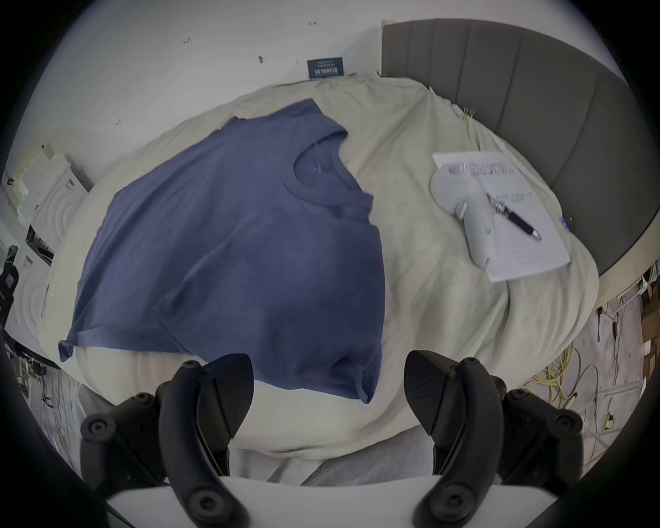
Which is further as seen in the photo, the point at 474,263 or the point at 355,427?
the point at 474,263

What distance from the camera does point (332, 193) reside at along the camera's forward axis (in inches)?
8.87

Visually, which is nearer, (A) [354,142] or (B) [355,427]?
(B) [355,427]

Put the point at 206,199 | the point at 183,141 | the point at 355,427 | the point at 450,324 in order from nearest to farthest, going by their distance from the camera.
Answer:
the point at 355,427 < the point at 450,324 < the point at 206,199 < the point at 183,141

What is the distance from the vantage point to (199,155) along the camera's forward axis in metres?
0.34

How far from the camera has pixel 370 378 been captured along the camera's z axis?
135 millimetres

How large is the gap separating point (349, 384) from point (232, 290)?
138mm

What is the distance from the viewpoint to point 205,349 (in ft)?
0.51

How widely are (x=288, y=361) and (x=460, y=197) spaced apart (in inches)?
9.33

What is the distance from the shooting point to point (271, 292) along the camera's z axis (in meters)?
0.18

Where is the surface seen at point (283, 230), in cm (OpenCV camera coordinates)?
(-5.0, -3.6, 21.1)

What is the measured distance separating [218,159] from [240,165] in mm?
78

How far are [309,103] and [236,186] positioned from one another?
0.27 m

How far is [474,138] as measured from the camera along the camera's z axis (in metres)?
0.26

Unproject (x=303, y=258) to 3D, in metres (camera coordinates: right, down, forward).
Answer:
(-0.026, -0.005, 0.190)

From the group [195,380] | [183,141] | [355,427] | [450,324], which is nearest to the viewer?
[195,380]

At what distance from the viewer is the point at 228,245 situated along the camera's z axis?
21.2 cm

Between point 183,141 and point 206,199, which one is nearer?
point 206,199

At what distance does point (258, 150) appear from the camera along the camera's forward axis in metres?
0.30

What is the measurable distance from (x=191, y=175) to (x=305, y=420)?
43.0cm

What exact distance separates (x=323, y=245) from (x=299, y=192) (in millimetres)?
89

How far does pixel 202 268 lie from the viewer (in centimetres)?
20.0

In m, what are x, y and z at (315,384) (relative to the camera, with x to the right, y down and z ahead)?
(-0.011, 0.091, 0.134)
